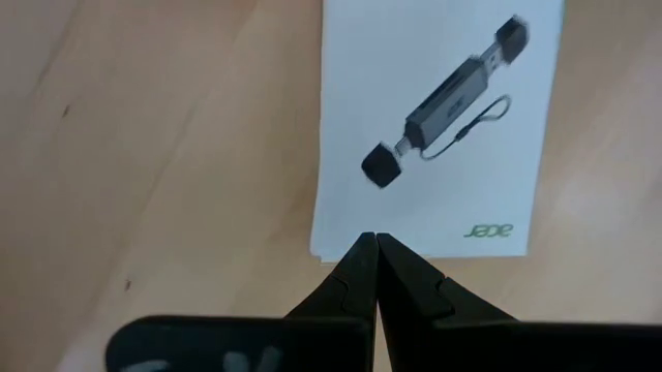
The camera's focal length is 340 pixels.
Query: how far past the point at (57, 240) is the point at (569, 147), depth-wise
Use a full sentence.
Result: The depth of the point at (569, 147) exceeds that of the point at (57, 240) by 2.4cm.
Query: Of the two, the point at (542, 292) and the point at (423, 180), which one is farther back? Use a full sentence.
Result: When the point at (542, 292) and the point at (423, 180) are compared by camera distance, the farther is the point at (542, 292).
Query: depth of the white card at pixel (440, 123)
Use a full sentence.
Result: The camera sees the white card at pixel (440, 123) at a depth of 11.9cm.
